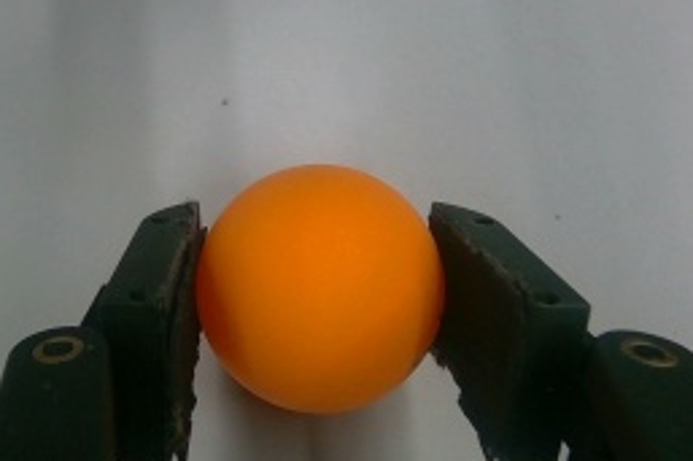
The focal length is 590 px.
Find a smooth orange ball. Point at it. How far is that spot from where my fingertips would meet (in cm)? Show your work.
Where the fingertips would meet: pixel (317, 246), depth ~ 11.2 cm
Smooth orange ball: pixel (322, 270), depth ~ 7.6 cm
Ahead = object depth - fingertip depth = 7.6 - 11.2 = -3.6 cm
Right of the fingertips ~ -0.3 cm
Down from the fingertips ~ 0.1 cm
Total distance = sqrt(ahead**2 + right**2 + down**2) = sqrt((-3.6)**2 + (-0.3)**2 + 0.1**2) = 3.6 cm
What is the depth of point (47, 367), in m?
0.062
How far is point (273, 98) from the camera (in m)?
0.134
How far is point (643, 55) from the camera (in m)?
0.137
